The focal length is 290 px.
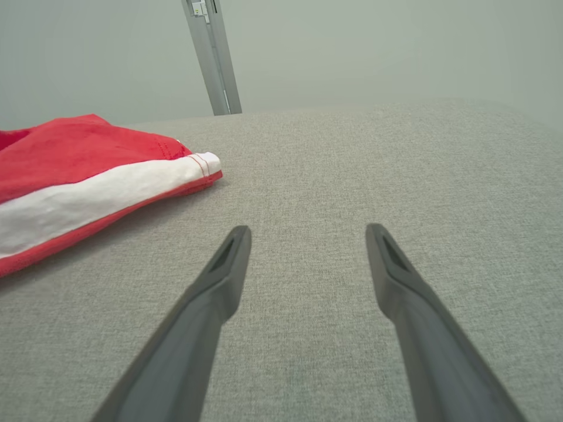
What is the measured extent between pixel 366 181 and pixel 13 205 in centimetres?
25.5

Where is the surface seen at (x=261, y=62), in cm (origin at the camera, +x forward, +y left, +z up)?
(62.4, 4.2, 32.3)

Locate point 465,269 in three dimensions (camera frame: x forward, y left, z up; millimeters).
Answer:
(176, -117, -37)

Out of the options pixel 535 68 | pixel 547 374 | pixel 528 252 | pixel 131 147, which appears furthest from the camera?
pixel 535 68

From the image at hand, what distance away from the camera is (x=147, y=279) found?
7.66 inches

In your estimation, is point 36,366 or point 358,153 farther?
point 358,153

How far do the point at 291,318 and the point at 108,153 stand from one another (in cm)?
19.1

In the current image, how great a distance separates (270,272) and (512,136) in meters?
0.303

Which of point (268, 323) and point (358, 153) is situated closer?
point (268, 323)

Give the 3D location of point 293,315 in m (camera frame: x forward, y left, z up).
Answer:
(0.166, -0.007, -0.060)

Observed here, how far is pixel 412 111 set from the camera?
358 millimetres

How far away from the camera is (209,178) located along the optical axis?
247mm

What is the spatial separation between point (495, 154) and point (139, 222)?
0.331 meters

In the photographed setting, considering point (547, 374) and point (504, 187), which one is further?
point (504, 187)

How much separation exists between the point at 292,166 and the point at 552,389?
0.230 m

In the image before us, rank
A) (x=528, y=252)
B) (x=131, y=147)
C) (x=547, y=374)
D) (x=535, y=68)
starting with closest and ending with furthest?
1. (x=547, y=374)
2. (x=528, y=252)
3. (x=131, y=147)
4. (x=535, y=68)

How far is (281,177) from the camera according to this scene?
262 millimetres

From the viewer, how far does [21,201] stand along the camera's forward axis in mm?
190

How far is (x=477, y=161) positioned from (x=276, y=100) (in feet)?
1.660

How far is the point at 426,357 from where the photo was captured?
0.205 ft

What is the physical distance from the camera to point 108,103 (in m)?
0.685

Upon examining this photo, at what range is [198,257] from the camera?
0.669ft

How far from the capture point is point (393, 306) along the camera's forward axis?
0.082 m
